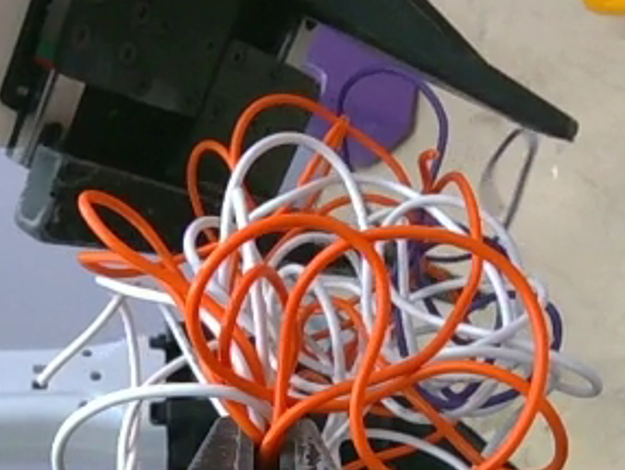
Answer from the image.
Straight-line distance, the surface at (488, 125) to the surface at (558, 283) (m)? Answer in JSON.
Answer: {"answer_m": 0.131}
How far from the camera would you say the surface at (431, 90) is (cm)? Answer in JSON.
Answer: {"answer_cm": 54.1}
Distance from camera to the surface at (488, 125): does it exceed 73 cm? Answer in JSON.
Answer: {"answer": false}
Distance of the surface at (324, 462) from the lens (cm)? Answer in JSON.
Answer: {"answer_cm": 11.5}
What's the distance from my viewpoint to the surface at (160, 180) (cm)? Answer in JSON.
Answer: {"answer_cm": 21.2}
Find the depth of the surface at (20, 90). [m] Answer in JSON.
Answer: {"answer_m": 0.198}
